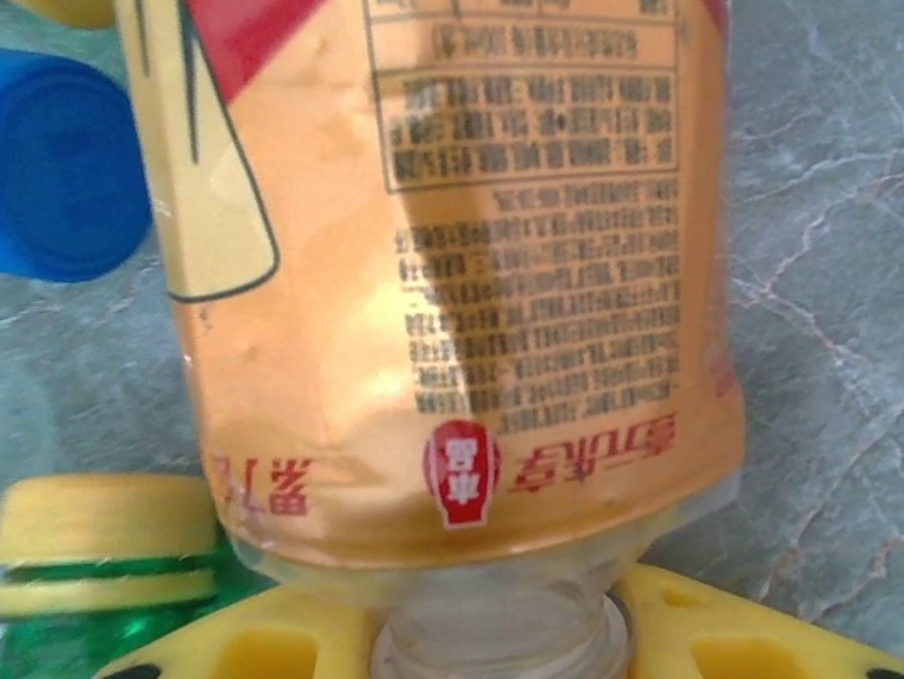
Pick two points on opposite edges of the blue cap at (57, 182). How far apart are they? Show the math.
True size ≈ 3.1 cm
Endpoints: (57, 56), (57, 281)
Size in the image = 281 - 56 = 225 px
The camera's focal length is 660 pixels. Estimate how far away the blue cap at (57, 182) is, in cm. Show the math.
Distance from the camera = focal length * true size / size in the image = 660 * 3.1 / 225 = 9.1 cm
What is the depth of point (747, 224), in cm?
9.7
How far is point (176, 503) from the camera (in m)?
0.100
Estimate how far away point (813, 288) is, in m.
0.094
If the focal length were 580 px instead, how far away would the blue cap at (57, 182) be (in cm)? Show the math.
Distance from the camera = focal length * true size / size in the image = 580 * 3.1 / 225 = 8.0 cm
